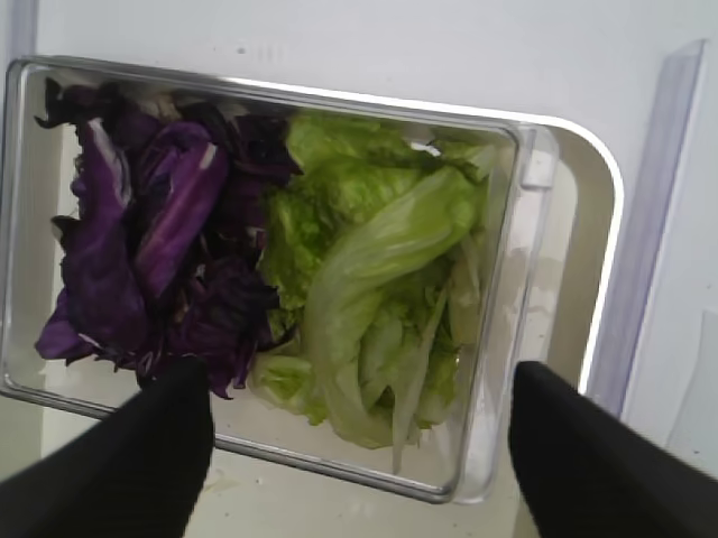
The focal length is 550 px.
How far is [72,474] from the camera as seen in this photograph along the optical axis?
0.075 meters

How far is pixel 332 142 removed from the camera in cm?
21.1

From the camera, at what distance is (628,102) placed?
21.9 centimetres

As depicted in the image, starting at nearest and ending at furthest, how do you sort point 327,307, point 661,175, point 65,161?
point 327,307, point 661,175, point 65,161

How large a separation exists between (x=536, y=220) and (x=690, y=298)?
0.089m

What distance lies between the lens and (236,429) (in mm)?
262

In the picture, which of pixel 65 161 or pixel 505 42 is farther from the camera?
pixel 65 161

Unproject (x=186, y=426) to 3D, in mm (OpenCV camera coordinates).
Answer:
(-33, 33, 104)

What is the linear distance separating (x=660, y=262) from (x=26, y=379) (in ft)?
0.870

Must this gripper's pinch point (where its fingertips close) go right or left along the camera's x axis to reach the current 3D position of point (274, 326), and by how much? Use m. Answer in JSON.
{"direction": "left", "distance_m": 0.038}

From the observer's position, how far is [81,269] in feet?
0.733

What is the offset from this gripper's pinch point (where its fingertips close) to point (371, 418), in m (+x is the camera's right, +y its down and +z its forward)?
(0.004, 0.031, 0.091)

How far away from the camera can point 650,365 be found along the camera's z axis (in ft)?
0.748

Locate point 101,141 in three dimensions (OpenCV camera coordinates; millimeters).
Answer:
(-102, -43, 215)

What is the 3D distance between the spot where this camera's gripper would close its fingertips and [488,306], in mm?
82

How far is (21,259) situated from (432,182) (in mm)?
169

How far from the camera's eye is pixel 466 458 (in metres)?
0.192

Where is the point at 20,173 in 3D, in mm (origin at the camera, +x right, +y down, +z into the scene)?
(-136, -31, 219)

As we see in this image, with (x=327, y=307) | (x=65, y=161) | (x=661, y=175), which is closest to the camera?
(x=327, y=307)

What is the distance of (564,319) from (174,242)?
0.534 feet

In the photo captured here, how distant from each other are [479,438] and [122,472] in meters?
0.138

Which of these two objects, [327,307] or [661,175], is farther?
[661,175]

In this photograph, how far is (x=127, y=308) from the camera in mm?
216

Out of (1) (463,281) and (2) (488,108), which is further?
(2) (488,108)

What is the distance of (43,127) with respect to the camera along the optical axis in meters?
0.223

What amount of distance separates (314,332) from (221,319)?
45 mm

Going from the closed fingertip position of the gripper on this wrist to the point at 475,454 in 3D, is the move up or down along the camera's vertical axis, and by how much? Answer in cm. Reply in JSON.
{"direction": "down", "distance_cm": 3.8}
